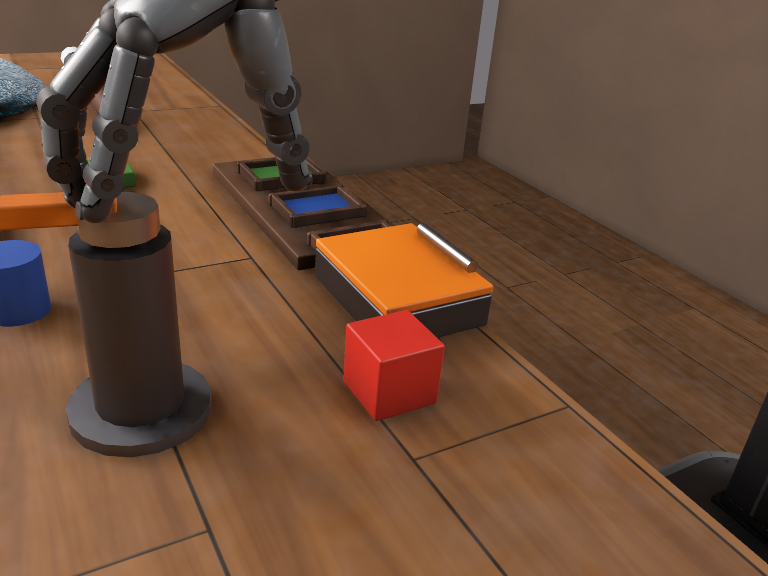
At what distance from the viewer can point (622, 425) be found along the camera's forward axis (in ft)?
5.47

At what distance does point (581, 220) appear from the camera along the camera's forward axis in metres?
2.75

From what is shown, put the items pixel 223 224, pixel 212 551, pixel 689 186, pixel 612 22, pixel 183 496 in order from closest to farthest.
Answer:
pixel 212 551 → pixel 183 496 → pixel 223 224 → pixel 689 186 → pixel 612 22

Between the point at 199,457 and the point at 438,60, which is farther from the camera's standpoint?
the point at 438,60

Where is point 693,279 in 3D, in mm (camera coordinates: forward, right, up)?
(2368, 1044, 29)

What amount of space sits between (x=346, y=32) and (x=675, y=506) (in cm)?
254.8

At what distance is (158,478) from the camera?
0.41 meters

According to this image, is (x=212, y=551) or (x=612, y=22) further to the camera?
(x=612, y=22)

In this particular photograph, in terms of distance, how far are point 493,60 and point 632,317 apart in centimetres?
150.2

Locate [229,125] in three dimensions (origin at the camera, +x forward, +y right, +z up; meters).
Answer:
(1.013, -0.223, 0.234)

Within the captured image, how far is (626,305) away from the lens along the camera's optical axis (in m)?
2.18

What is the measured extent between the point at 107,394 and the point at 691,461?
3.509ft

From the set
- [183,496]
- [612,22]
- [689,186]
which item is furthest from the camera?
[612,22]

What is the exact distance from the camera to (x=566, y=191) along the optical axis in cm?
285.9

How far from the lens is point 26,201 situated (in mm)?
373

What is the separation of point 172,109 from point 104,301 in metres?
0.74

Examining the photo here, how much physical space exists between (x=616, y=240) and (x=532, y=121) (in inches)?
26.68

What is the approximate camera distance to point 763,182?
2.12m

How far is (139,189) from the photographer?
30.90 inches

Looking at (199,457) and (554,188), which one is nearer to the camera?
(199,457)

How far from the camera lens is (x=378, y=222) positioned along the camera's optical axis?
2.250ft

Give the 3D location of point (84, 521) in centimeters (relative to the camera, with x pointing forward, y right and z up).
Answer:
(38.1, -16.3, -12.7)

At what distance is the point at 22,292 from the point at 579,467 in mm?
419
